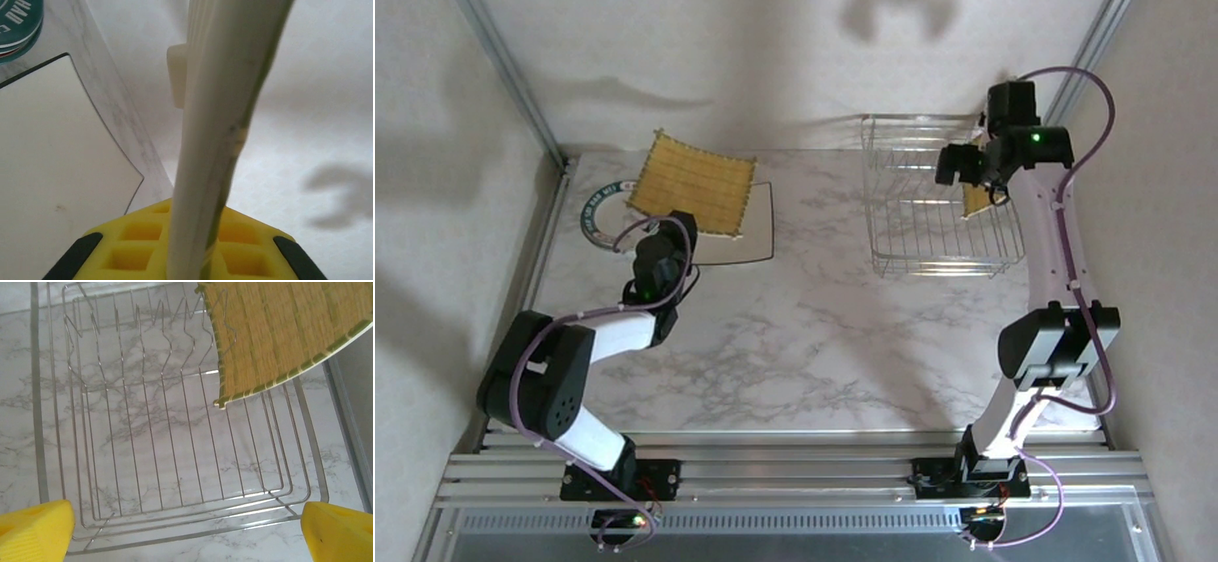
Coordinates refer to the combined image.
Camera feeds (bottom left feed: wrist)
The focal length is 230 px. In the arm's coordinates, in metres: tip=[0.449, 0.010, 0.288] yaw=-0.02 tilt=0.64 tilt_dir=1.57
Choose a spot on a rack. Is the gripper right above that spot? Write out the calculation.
Rack: at (146, 428)
Spot straight below the gripper: (190, 483)
Gap right in the picture ≈ -0.074 m
Gap up in the picture ≈ 0.088 m
Picture right, in the arm's axes = (cos(yaw), sin(yaw)) = (cos(-0.02), sin(-0.02)) = (1.000, -0.020)
Picture up, in the arm's axes = (-sin(yaw), cos(yaw)) = (0.020, 1.000)
Move = gap right × picture right + gap up × picture up = -0.074 × (1.000, -0.020) + 0.088 × (0.020, 1.000) = (-0.072, 0.089) m
Target = tip + move = (0.449, 0.010) + (-0.072, 0.089) = (0.377, 0.099) m
Length of the move = √((-0.072)² + 0.089²) = 0.114 m
Lined up (within 0.02 m)? 0.114 ≥ 0.02, so no
